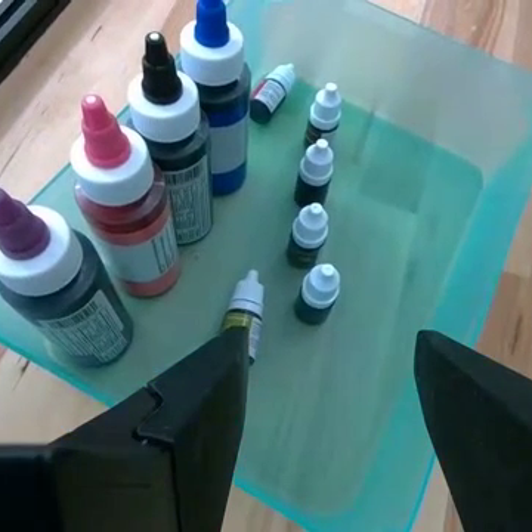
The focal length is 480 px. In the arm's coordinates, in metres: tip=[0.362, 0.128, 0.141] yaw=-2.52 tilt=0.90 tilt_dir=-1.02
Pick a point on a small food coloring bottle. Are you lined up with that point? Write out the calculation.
Small food coloring bottle: pixel (309, 228)
Spot straight below the gripper: (295, 461)
Error right in the picture: about 0.005 m
Error up in the picture: about 0.103 m
Picture right, in the arm's axes = (cos(yaw), sin(yaw)) = (cos(-2.52), sin(-2.52)) = (-0.813, -0.582)
Picture up, in the arm's axes = (-sin(yaw), cos(yaw)) = (0.582, -0.813)
Move = error right * picture right + error up * picture up = 0.005 * (-0.813, -0.582) + 0.103 * (0.582, -0.813) = (0.056, -0.087) m
Goal = tip + move = (0.362, 0.128) + (0.056, -0.087) = (0.418, 0.041) m
Distance to move = sqrt(0.056^2 + (-0.087)^2) = 0.103 m
Lined up (within 0.02 m)? 0.103 >= 0.02, so no
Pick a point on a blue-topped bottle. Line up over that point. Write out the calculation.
Blue-topped bottle: pixel (213, 64)
Spot straight below the gripper: (295, 461)
Error right in the picture: about -0.043 m
Error up in the picture: about 0.141 m
Picture right, in the arm's axes = (cos(yaw), sin(yaw)) = (cos(-2.52), sin(-2.52)) = (-0.813, -0.582)
Picture up, in the arm's axes = (-sin(yaw), cos(yaw)) = (0.582, -0.813)
Move = error right * picture right + error up * picture up = -0.043 * (-0.813, -0.582) + 0.141 * (0.582, -0.813) = (0.117, -0.090) m
Goal = tip + move = (0.362, 0.128) + (0.117, -0.090) = (0.479, 0.038) m
Distance to move = sqrt(0.117^2 + (-0.090)^2) = 0.148 m
Already lined up (within 0.02 m)? 0.148 >= 0.02, so no
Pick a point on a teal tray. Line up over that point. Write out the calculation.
Teal tray: pixel (427, 204)
Spot straight below the gripper: (295, 461)
Error right in the picture: about 0.082 m
Error up in the picture: about 0.149 m
Picture right, in the arm's axes = (cos(yaw), sin(yaw)) = (cos(-2.52), sin(-2.52)) = (-0.813, -0.582)
Picture up, in the arm's axes = (-sin(yaw), cos(yaw)) = (0.582, -0.813)
Move = error right * picture right + error up * picture up = 0.082 * (-0.813, -0.582) + 0.149 * (0.582, -0.813) = (0.020, -0.169) m
Goal = tip + move = (0.362, 0.128) + (0.020, -0.169) = (0.382, -0.041) m
Distance to move = sqrt(0.020^2 + (-0.169)^2) = 0.170 m
Already lined up (within 0.02 m)? 0.170 >= 0.02, so no
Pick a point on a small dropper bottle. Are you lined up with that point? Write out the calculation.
Small dropper bottle: pixel (315, 172)
Spot straight below the gripper: (295, 461)
Error right in the picture: about 0.009 m
Error up in the picture: about 0.139 m
Picture right, in the arm's axes = (cos(yaw), sin(yaw)) = (cos(-2.52), sin(-2.52)) = (-0.813, -0.582)
Picture up, in the arm's axes = (-sin(yaw), cos(yaw)) = (0.582, -0.813)
Move = error right * picture right + error up * picture up = 0.009 * (-0.813, -0.582) + 0.139 * (0.582, -0.813) = (0.074, -0.118) m
Goal = tip + move = (0.362, 0.128) + (0.074, -0.118) = (0.436, 0.010) m
Distance to move = sqrt(0.074^2 + (-0.118)^2) = 0.139 m
Lined up (within 0.02 m)? 0.139 >= 0.02, so no
